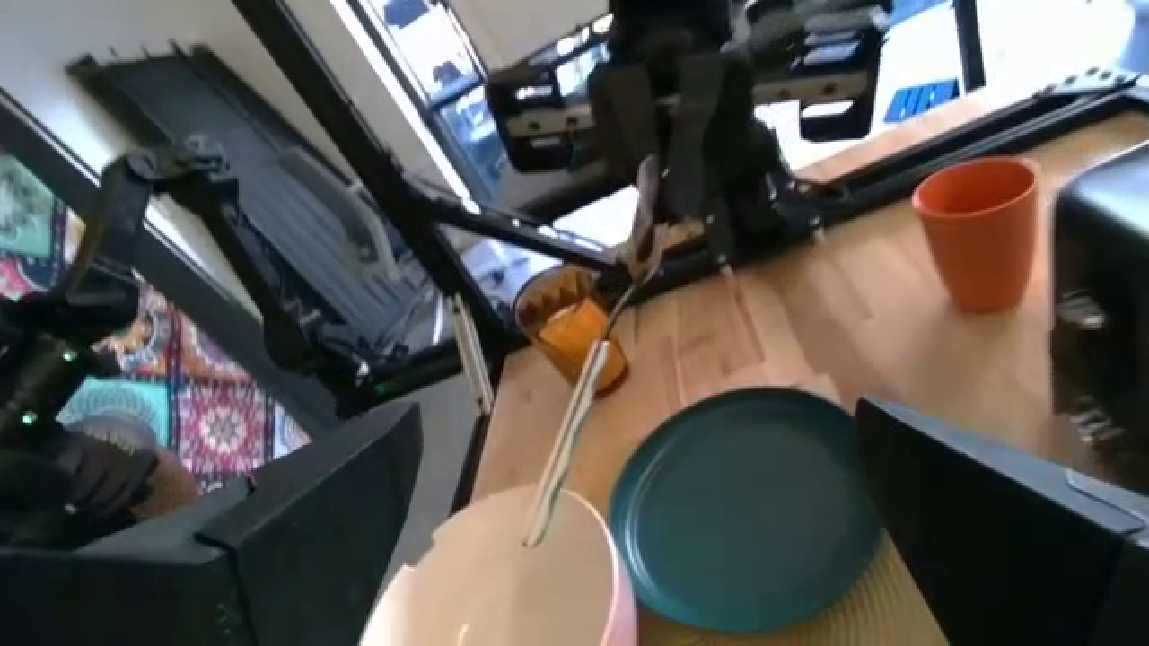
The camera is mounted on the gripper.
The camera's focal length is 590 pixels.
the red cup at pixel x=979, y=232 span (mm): 119
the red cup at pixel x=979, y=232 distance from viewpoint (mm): 418
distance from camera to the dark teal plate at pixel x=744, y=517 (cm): 41.7
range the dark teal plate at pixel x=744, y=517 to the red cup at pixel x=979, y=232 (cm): 26.6
